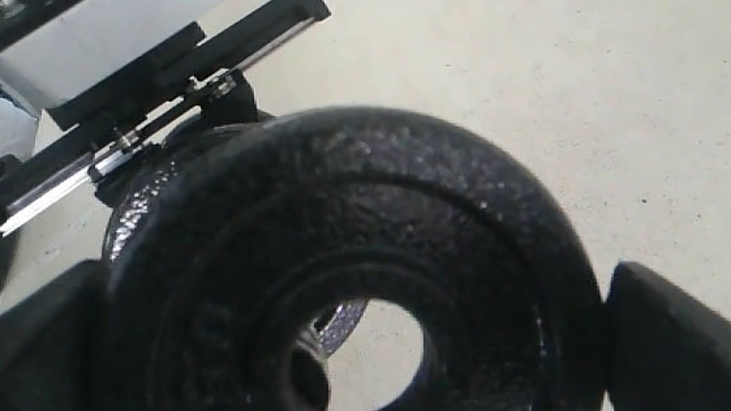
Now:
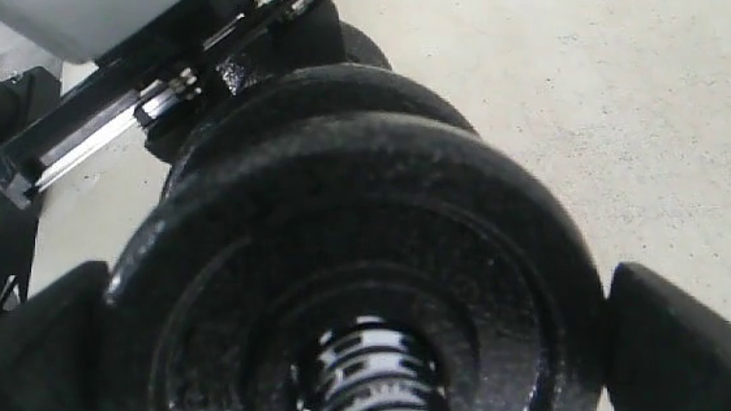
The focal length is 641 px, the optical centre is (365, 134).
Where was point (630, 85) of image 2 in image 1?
[515, 149]
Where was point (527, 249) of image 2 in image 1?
moved
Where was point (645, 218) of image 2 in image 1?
hidden
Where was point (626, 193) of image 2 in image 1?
hidden
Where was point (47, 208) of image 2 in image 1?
[9, 280]
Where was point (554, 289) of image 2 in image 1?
moved
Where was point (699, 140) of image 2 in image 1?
[567, 190]
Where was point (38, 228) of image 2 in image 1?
out of view
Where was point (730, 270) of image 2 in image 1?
hidden
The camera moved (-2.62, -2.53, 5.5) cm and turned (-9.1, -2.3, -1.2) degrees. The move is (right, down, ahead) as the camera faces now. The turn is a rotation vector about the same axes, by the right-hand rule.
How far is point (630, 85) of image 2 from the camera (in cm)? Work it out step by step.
Same point in image 1: (515, 149)
Lens distortion: small
Corrected for the turn = (515, 149) rotated by (9.1, 2.3, 1.2) degrees = (545, 50)
Parallax in x = 545 − 630 = -85 px
Pixels from centre = 545 − 365 = 180 px
Depth = (focal length × move right − pixels from centre × move ahead) ÷ parallax = (641 × (-2.62) − 180 × 5.5) ÷ (-85) = (-1679.42 − 990) ÷ (-85) = -2669.42 ÷ (-85) = 31.4 cm
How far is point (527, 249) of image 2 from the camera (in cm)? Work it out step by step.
Same point in image 1: it moved, so can't triangulate
Depth ≈ 10.8 cm
